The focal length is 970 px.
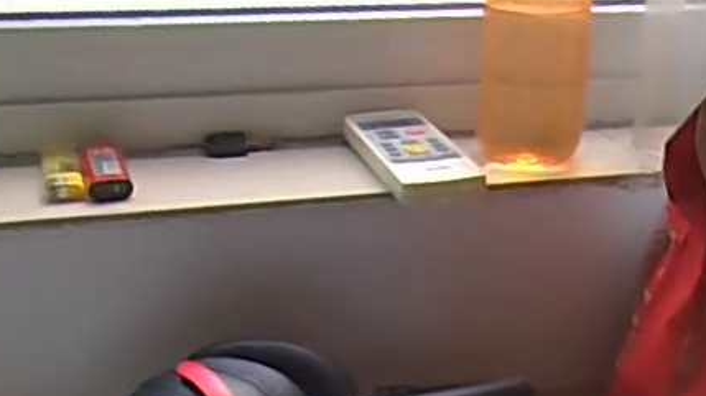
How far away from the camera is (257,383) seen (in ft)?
1.661

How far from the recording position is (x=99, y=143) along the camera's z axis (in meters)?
0.651

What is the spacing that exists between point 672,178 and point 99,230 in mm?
333

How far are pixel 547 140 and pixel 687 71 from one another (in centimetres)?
10.4

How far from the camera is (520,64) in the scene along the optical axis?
0.638 m

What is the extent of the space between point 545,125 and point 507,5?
0.274 ft

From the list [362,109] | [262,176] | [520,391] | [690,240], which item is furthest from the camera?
[362,109]

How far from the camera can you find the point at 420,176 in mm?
582

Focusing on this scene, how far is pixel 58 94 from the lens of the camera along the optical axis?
27.10 inches

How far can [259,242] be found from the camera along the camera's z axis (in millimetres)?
622

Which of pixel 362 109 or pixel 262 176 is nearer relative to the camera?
pixel 262 176

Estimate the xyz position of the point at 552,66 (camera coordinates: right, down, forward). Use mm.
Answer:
(130, -86, 634)

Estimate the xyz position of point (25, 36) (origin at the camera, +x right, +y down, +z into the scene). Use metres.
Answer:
(-0.218, -0.107, 0.676)

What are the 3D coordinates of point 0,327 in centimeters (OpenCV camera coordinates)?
(-21.2, 7.9, 60.1)

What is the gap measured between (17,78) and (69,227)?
0.146 metres

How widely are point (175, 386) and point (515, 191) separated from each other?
251mm

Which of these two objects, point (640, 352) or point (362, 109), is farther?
point (362, 109)

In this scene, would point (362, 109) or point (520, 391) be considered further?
point (362, 109)

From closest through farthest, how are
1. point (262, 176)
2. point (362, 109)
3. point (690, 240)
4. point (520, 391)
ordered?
point (520, 391)
point (690, 240)
point (262, 176)
point (362, 109)

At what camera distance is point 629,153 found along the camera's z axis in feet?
2.211

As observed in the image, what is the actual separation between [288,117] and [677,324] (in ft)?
0.996

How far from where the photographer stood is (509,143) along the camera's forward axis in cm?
65.8

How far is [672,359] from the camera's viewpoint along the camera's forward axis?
0.548m
